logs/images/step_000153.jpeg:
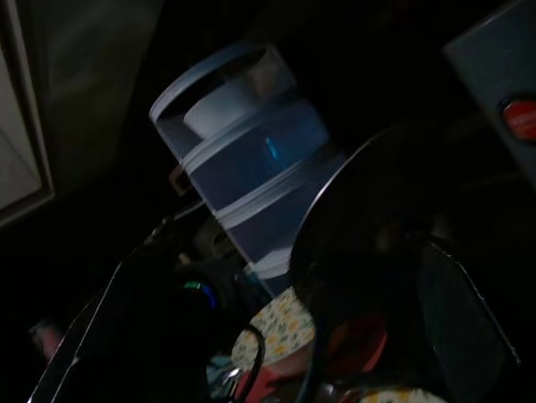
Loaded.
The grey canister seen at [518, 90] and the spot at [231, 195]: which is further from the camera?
the spot at [231, 195]
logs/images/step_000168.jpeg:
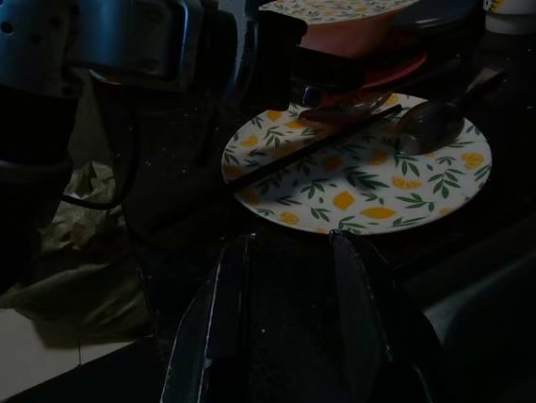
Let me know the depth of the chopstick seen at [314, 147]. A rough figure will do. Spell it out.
three hundred four millimetres
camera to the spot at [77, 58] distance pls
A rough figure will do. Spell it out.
one hundred ninety-four millimetres
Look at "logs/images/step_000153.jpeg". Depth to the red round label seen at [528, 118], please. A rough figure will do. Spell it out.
two hundred eighty-eight millimetres
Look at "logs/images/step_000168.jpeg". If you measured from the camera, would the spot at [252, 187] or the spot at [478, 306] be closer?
the spot at [478, 306]
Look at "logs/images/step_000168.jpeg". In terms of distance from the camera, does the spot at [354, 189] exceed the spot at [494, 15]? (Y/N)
N
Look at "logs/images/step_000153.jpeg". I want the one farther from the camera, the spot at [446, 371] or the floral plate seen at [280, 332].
the floral plate seen at [280, 332]
